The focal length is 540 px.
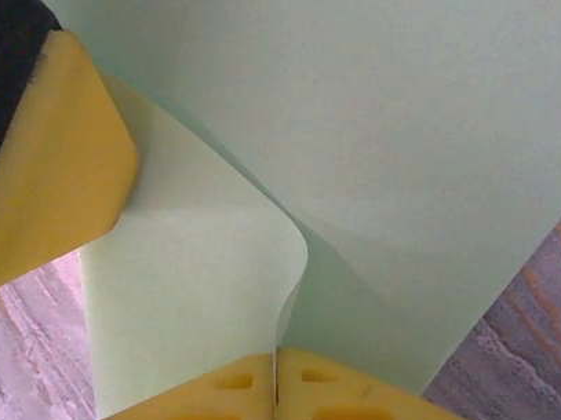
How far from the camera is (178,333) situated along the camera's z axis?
4.02 inches

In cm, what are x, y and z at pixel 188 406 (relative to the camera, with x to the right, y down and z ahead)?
(-1.2, 2.6, 7.4)

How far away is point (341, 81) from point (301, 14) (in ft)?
0.04

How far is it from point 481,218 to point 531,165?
0.01 metres

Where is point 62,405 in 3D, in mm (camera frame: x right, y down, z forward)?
(-44, 40, 111)

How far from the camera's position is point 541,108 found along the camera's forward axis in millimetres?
83

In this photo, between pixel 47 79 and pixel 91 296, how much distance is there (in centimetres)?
5.4

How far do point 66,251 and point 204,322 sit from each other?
0.097ft

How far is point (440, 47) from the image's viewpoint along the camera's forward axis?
0.09 meters

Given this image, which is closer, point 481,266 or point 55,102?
point 55,102

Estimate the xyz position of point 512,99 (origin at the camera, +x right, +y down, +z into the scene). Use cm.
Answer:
(3.6, -1.7, 8.4)

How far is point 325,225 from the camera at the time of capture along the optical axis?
0.09m

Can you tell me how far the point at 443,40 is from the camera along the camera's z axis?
0.280 ft

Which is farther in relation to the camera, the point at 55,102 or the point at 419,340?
the point at 419,340

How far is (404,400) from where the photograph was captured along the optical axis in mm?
74

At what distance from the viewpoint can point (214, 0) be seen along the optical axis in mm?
94

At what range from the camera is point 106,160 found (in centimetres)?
8.5

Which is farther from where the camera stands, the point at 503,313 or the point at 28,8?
the point at 503,313

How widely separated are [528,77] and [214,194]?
0.182 feet

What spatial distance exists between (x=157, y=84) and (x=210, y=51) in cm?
1.2

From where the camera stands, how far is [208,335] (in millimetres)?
101
